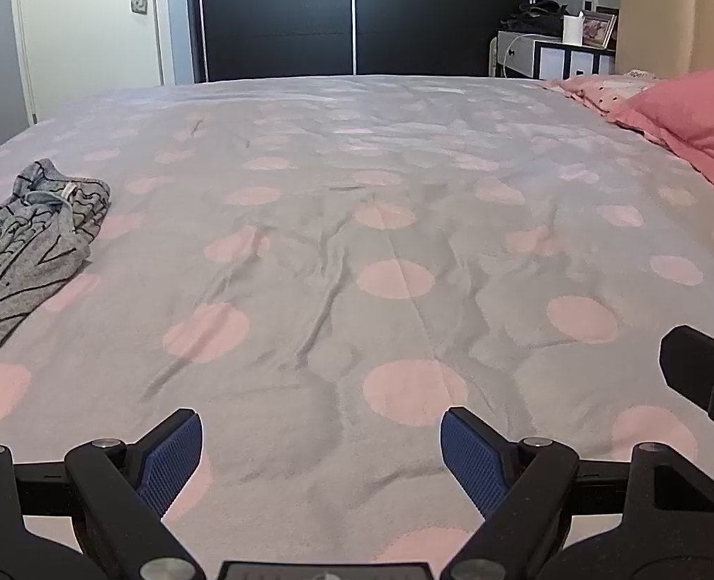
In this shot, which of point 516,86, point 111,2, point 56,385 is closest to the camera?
point 56,385

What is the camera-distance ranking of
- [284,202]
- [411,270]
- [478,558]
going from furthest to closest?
[284,202]
[411,270]
[478,558]

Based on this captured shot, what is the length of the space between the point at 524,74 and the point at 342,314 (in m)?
1.731

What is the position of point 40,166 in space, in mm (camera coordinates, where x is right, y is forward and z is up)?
(-420, 603, 166)

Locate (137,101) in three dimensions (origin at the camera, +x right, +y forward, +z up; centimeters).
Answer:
(-61.0, 133.6, 53.3)

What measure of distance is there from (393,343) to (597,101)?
115.8 centimetres

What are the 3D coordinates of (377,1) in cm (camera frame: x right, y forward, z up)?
(11.3, 222.2, 134.5)

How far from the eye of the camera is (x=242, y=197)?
66.8 centimetres

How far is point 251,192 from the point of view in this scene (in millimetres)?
674

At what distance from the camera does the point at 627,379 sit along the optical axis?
363 mm

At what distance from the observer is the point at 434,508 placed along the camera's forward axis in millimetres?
275

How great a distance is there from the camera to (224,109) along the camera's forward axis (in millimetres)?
1158

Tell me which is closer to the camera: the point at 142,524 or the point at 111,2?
the point at 142,524

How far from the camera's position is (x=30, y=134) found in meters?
1.119

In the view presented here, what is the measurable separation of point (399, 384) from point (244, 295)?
169mm

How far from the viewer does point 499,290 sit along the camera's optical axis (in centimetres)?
47.1

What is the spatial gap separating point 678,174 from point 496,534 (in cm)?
96.3

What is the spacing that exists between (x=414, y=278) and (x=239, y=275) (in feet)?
0.534

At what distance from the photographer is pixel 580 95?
132.9 cm

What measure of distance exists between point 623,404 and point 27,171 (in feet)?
2.357

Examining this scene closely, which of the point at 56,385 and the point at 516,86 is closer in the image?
the point at 56,385

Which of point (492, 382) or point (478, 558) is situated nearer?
point (478, 558)

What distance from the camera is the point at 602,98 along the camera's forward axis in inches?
48.18
